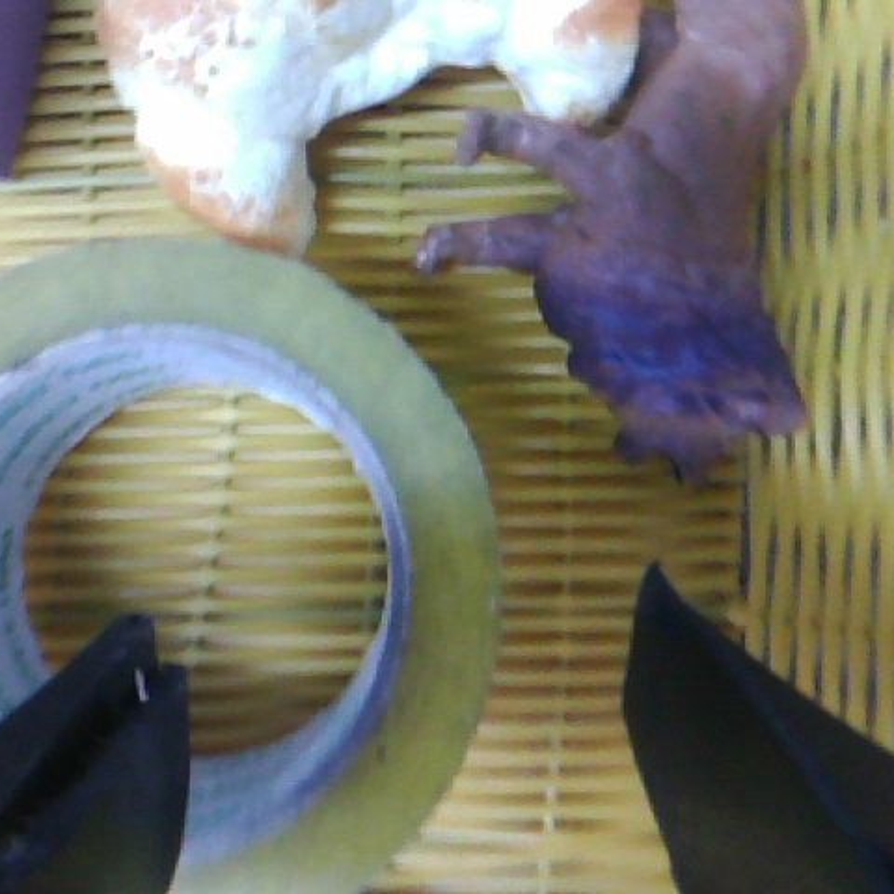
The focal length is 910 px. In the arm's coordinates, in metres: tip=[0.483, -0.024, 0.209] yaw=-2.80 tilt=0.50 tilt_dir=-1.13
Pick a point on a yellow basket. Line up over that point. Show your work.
Yellow basket: at (837, 541)
Spot straight below the gripper: (413, 652)
Gap right in the picture ≈ 0.078 m
Gap up in the picture ≈ 0.017 m
Picture right, in the arm's axes = (cos(yaw), sin(yaw)) = (cos(-2.80), sin(-2.80)) = (-0.942, -0.335)
Picture up, in the arm's axes = (-sin(yaw), cos(yaw)) = (0.335, -0.942)
Move = gap right * picture right + gap up * picture up = 0.078 * (-0.942, -0.335) + 0.017 * (0.335, -0.942) = (-0.068, -0.042) m
Target = tip + move = (0.483, -0.024) + (-0.068, -0.042) = (0.415, -0.066) m
Length of the move = sqrt((-0.068)^2 + (-0.042)^2) = 0.080 m
Lined up before moving (within 0.02 m)? 0.080 >= 0.02, so no
